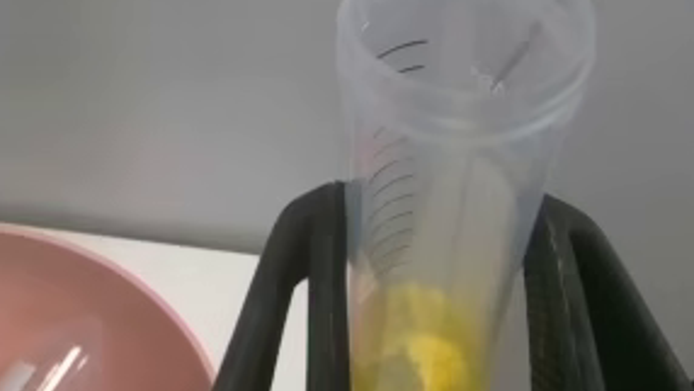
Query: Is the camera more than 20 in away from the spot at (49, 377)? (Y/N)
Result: N.
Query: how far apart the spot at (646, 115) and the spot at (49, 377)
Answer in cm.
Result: 28.1 cm.
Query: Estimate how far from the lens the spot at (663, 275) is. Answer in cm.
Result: 50.0 cm.
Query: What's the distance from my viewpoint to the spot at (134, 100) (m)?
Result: 0.311 m.
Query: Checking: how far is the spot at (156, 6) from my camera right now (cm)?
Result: 27.8 cm.
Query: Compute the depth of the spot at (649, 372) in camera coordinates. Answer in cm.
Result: 8.7 cm.
